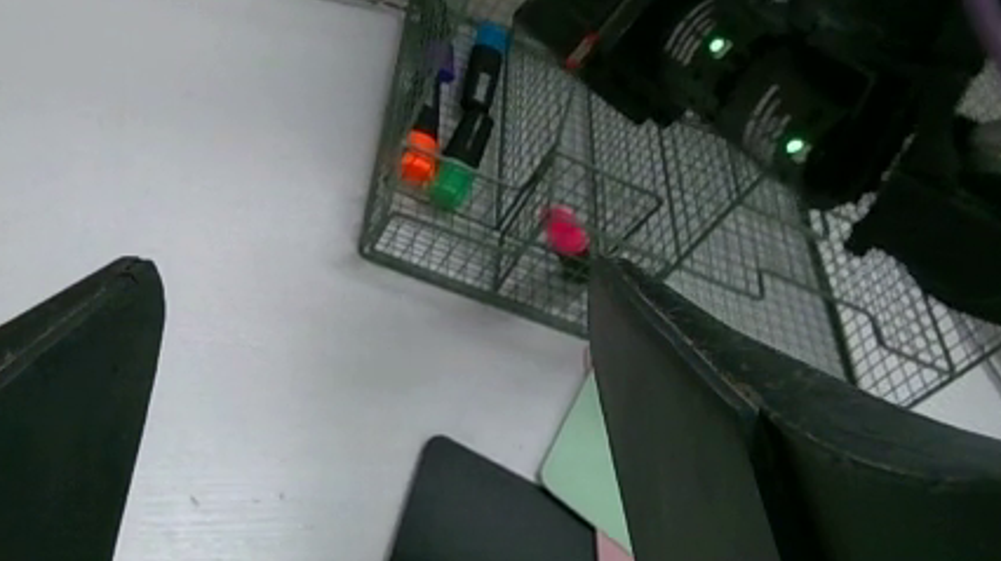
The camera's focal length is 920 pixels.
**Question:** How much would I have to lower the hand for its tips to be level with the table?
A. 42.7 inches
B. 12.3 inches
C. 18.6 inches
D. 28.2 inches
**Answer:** B. 12.3 inches

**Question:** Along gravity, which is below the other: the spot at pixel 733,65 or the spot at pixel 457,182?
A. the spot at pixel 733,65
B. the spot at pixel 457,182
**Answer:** B. the spot at pixel 457,182

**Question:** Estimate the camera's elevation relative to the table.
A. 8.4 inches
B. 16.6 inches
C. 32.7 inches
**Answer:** B. 16.6 inches

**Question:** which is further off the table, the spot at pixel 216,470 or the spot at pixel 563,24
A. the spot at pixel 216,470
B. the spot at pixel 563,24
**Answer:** B. the spot at pixel 563,24

